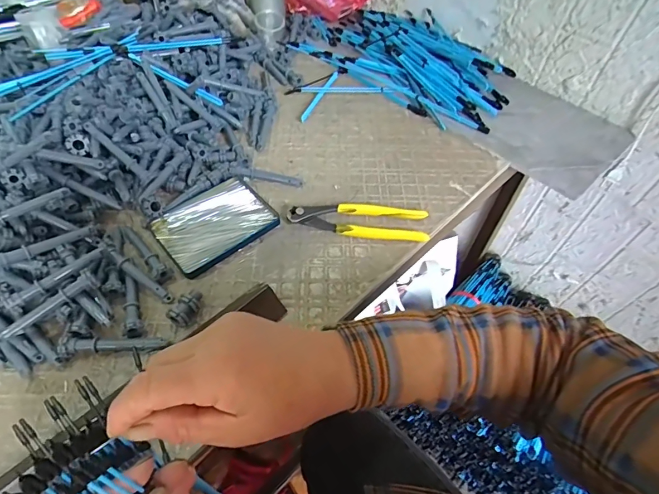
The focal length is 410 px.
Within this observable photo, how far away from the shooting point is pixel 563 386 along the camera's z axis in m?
0.270

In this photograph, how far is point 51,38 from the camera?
623 millimetres

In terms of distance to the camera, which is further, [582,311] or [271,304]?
[582,311]

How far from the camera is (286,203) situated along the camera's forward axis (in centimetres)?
51.2

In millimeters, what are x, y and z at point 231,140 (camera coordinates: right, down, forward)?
(-135, -147, 561)

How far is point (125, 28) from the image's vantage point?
1.978 ft

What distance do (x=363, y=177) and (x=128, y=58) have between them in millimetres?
366

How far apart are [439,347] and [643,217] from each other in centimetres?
56.8

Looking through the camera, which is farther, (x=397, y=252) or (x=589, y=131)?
(x=589, y=131)

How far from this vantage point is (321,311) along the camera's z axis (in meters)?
0.420

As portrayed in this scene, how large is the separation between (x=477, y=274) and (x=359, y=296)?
1.717 ft

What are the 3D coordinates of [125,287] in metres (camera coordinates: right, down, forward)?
(-0.210, 0.042, 0.418)

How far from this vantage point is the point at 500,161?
1.844 feet

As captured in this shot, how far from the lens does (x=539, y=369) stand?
0.278 meters

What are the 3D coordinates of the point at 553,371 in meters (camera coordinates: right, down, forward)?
(0.152, 0.084, 0.276)

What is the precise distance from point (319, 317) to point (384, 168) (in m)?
0.241

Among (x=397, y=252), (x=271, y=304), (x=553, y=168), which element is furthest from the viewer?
(x=553, y=168)

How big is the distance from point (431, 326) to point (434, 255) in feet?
1.740

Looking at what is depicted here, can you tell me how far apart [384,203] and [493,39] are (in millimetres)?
392

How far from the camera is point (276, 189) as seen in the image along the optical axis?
0.521 metres

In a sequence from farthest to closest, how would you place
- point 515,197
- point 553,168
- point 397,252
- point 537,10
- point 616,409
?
1. point 515,197
2. point 537,10
3. point 553,168
4. point 397,252
5. point 616,409

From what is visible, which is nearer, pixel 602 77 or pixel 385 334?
pixel 385 334

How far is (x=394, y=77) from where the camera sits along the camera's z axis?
660mm
